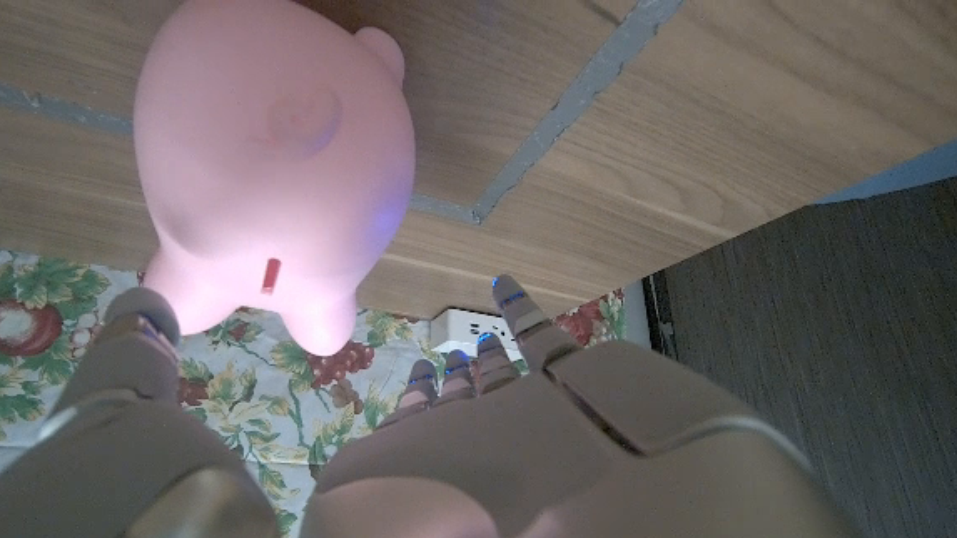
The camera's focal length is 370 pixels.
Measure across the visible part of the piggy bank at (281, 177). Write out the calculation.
Real size ≈ 10.2 cm
Edges: (141, 177), (413, 177)
Size in the image = 413 - 141 = 272 px
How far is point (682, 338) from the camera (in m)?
1.551
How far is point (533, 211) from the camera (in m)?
0.302
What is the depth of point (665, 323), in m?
1.635
